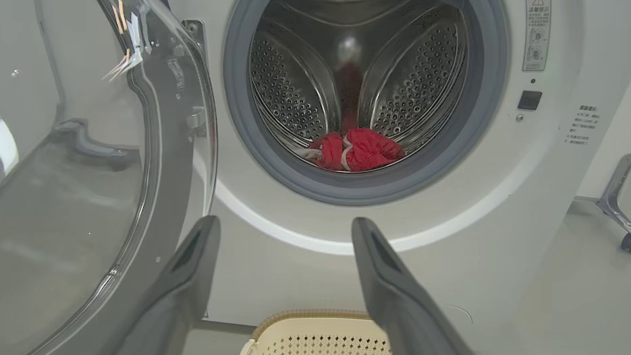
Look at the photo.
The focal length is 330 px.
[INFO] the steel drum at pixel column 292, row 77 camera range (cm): 69
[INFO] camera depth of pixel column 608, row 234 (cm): 100
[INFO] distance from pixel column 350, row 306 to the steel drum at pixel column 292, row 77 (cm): 45
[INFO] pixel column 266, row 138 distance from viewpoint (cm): 44
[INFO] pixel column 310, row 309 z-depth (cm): 55
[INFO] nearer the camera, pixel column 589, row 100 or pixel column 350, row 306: pixel column 589, row 100
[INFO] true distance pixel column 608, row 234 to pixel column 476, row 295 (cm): 78
